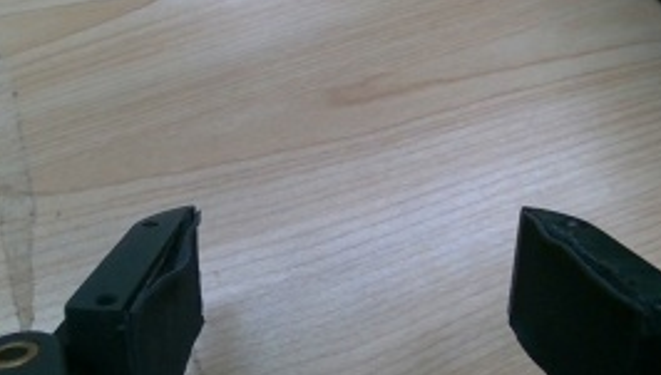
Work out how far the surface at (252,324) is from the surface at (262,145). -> around 1.9 inches
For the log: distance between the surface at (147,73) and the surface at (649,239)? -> around 5.8 inches
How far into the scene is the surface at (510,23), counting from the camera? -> around 6.9 inches
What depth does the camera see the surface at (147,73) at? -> around 6.2 inches
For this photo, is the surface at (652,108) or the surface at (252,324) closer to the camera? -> the surface at (252,324)
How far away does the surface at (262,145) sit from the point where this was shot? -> around 5.9 inches
